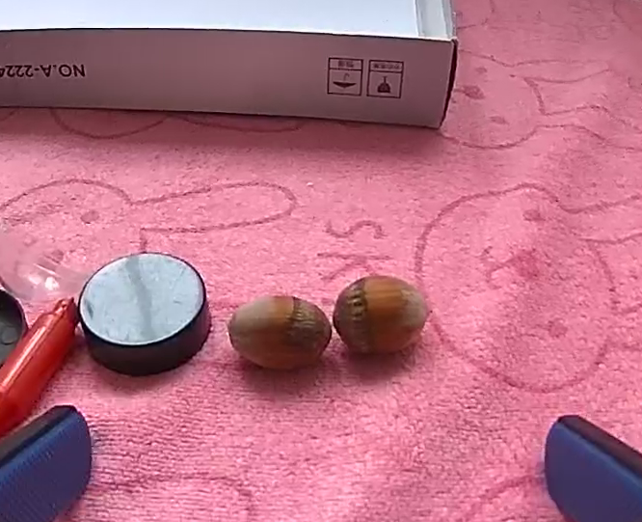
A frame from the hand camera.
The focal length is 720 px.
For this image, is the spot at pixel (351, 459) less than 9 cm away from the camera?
no
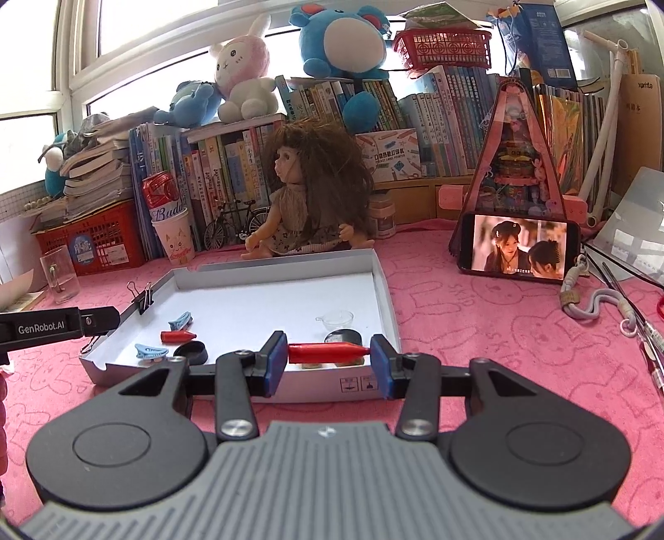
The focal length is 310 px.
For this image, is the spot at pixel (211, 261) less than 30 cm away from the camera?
no
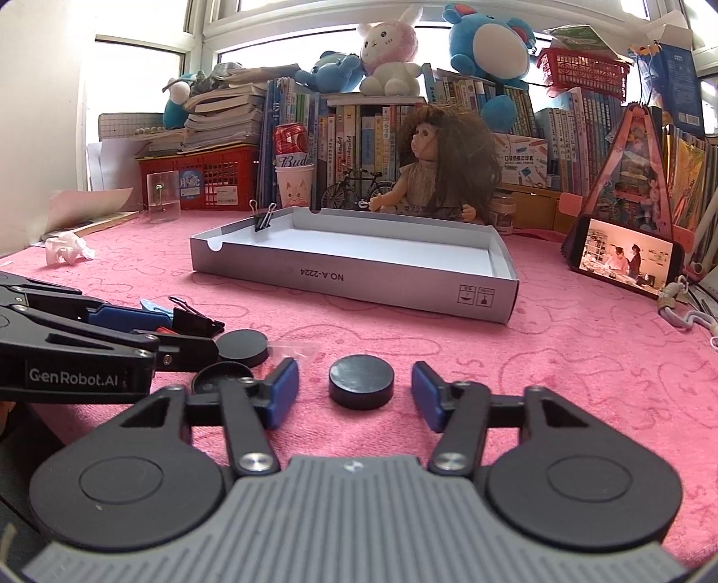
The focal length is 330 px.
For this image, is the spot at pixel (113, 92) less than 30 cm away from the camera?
no
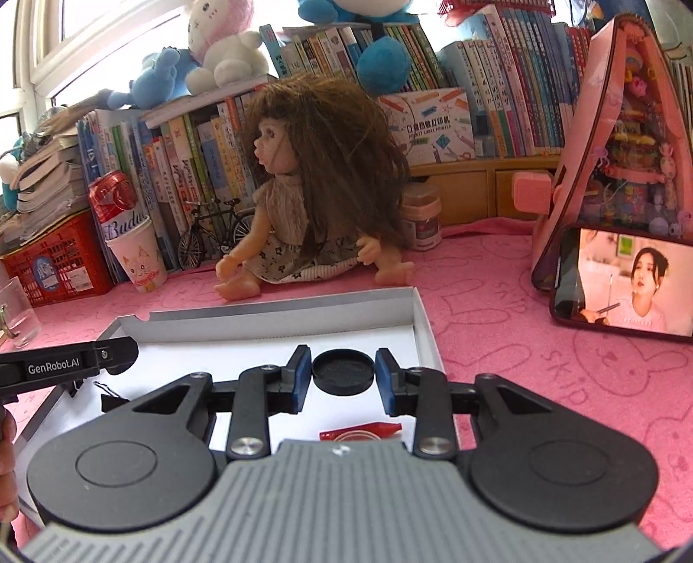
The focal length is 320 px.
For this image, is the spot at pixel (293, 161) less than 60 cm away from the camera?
yes
